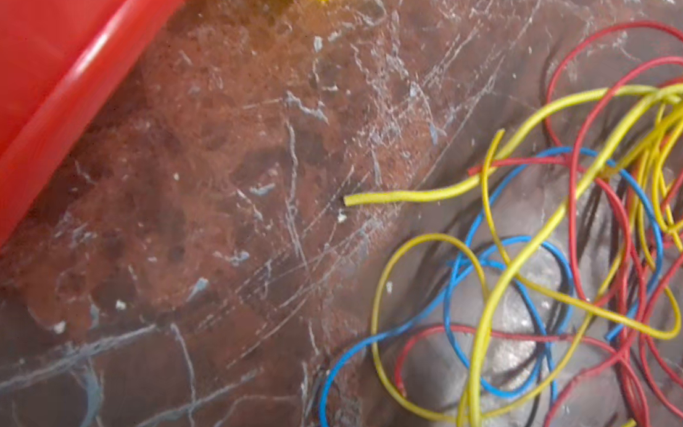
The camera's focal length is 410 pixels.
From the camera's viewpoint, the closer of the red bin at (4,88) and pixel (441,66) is the red bin at (4,88).
